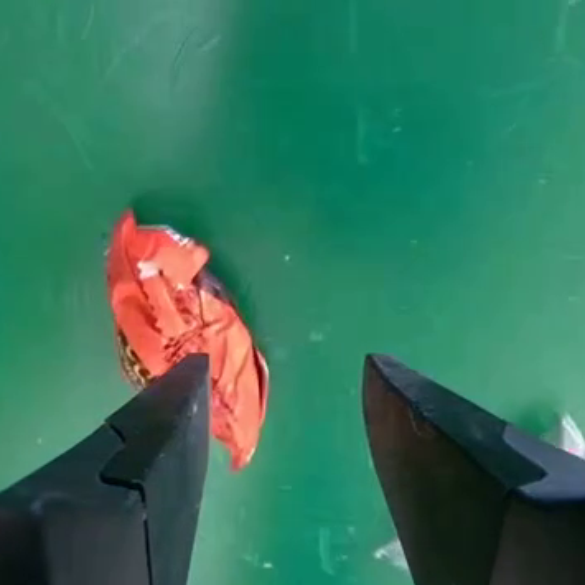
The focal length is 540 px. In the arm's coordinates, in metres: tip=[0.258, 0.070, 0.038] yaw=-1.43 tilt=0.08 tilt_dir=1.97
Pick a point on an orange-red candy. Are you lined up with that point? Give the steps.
Orange-red candy: at (178, 327)
Spot straight below the gripper: (299, 304)
Error right in the picture: about -0.029 m
Error up in the picture: about 0.001 m
Picture right, in the arm's axes = (cos(yaw), sin(yaw)) = (cos(-1.43), sin(-1.43)) = (0.140, -0.990)
Picture up, in the arm's axes = (-sin(yaw), cos(yaw)) = (0.990, 0.140)
Move = error right * picture right + error up * picture up = -0.029 * (0.140, -0.990) + 0.001 * (0.990, 0.140) = (-0.003, 0.029) m
Target = tip + move = (0.258, 0.070) + (-0.003, 0.029) = (0.255, 0.099) m
Distance to move = sqrt((-0.003)^2 + 0.029^2) = 0.029 m
Lined up (within 0.02 m)? 0.029 >= 0.02, so no
